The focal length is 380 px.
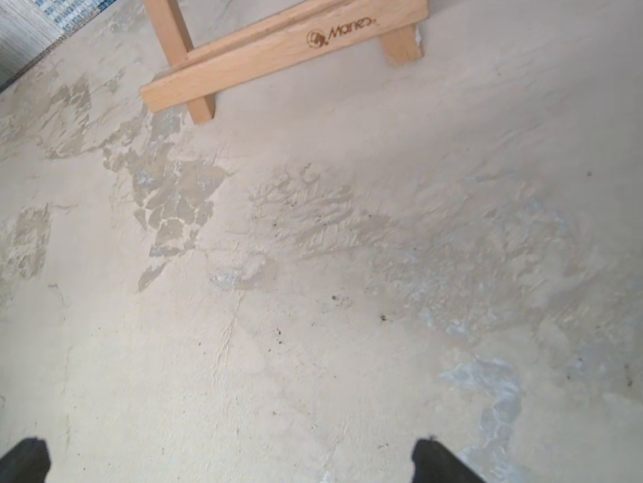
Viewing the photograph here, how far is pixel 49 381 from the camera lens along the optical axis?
30.3cm

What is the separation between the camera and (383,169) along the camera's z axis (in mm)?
249

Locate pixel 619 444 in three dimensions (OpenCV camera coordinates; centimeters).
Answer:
(11.6, 7.7, 18.6)

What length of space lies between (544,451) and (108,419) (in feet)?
0.909

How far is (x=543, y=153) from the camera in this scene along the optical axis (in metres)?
0.224

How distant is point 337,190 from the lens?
25.6 cm

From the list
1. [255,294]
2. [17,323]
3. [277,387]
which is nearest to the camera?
[277,387]

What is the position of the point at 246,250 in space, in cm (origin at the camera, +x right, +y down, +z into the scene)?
(-5.5, 0.6, 26.7)

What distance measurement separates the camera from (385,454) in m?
0.209

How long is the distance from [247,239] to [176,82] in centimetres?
11.5

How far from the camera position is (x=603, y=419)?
0.190 meters

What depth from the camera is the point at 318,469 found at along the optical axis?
21.6 centimetres

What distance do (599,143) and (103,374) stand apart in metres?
0.346

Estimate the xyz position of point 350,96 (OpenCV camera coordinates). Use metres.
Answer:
(0.017, -0.091, 0.270)

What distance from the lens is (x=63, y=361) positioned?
0.303 m

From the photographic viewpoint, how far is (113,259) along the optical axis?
0.312m

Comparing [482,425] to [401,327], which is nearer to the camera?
[482,425]

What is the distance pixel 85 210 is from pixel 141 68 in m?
0.150

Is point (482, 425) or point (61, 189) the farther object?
point (61, 189)

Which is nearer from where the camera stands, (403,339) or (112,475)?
(403,339)

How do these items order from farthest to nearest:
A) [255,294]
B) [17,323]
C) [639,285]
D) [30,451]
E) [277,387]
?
[17,323] > [255,294] > [277,387] > [639,285] > [30,451]

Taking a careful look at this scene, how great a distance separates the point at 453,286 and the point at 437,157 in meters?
0.069

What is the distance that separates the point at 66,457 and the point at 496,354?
0.322 meters
